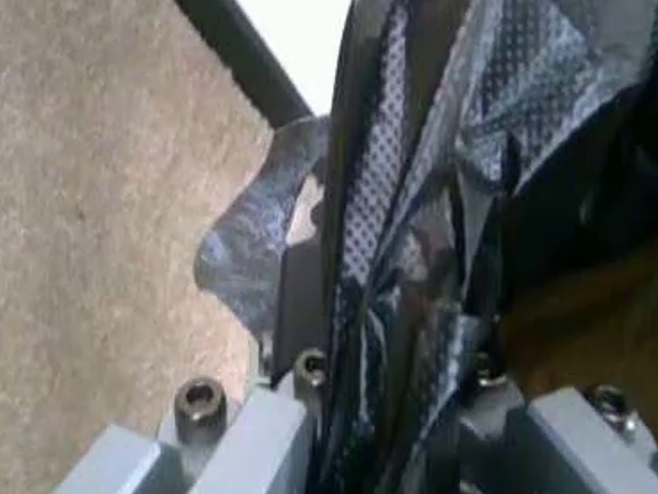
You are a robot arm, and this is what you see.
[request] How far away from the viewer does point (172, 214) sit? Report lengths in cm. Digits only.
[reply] 51.1
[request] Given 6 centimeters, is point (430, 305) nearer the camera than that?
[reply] No.
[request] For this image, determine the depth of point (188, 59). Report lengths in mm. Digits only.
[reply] 531
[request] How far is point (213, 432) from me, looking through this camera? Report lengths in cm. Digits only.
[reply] 9.2
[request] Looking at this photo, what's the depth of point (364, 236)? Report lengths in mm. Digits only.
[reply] 90
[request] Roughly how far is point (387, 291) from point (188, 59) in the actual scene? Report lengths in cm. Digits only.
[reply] 48.3
